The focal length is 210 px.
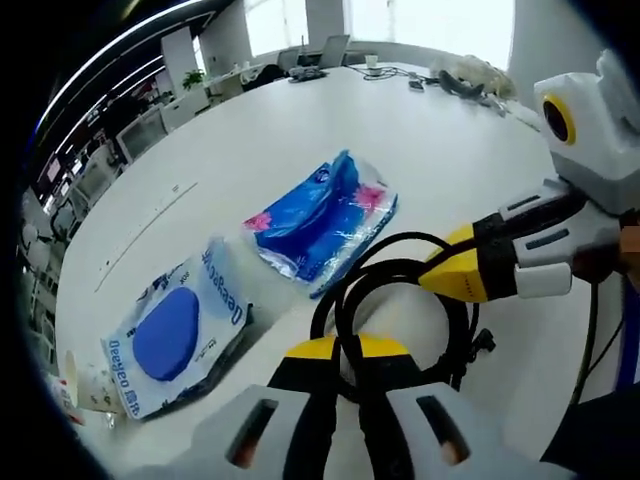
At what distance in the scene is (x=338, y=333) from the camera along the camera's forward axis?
125 mm

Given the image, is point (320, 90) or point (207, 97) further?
point (207, 97)

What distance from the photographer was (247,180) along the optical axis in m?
0.256

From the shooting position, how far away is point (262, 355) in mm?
136

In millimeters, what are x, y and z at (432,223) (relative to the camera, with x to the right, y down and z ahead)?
(91, -23, 197)

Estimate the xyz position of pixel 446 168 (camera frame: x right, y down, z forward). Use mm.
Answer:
(144, -107, 251)

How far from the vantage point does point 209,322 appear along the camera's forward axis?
141 millimetres

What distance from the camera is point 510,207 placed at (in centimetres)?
10.5

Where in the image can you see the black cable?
(400,300)

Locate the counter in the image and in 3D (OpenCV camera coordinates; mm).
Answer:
(300,130), at (-73, -207, 331)

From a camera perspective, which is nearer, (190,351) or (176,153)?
(190,351)

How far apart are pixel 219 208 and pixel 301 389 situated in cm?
23.9

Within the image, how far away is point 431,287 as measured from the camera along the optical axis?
124 millimetres

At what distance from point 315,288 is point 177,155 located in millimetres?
499

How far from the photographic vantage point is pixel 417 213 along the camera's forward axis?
206 mm

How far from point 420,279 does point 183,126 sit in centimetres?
89.3

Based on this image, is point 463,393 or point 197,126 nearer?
point 463,393

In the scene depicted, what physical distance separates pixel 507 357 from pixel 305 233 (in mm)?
204

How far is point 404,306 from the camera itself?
0.153m
